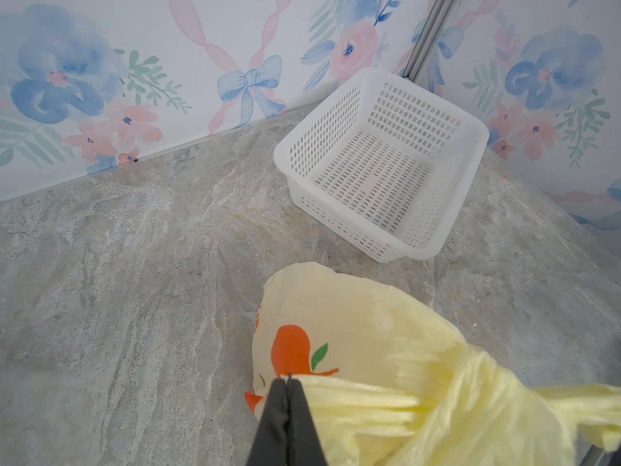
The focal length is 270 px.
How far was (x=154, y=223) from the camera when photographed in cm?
41.0

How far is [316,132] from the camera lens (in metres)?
0.473

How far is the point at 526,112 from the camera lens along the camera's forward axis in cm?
63.7

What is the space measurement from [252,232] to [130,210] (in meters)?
0.202

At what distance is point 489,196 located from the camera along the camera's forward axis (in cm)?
58.7

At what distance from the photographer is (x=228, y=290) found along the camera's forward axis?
382 millimetres

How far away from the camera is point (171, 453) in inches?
11.03

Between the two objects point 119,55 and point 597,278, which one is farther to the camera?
point 597,278

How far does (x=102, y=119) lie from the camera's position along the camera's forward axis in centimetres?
40.8

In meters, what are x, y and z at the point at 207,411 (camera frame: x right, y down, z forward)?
(-0.124, 0.200, 0.306)

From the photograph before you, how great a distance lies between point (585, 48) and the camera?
21.29 inches

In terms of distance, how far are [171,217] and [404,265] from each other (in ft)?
1.297

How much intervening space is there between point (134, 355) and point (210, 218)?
21.3 centimetres

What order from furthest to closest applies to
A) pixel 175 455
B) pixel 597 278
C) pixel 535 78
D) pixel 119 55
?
pixel 535 78 → pixel 597 278 → pixel 119 55 → pixel 175 455

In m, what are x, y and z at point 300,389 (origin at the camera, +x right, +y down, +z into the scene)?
(-0.003, 0.046, 0.082)

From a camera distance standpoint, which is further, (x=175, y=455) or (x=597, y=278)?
(x=597, y=278)

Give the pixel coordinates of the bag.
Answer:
[364, 309]

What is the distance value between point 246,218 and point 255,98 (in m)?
0.268
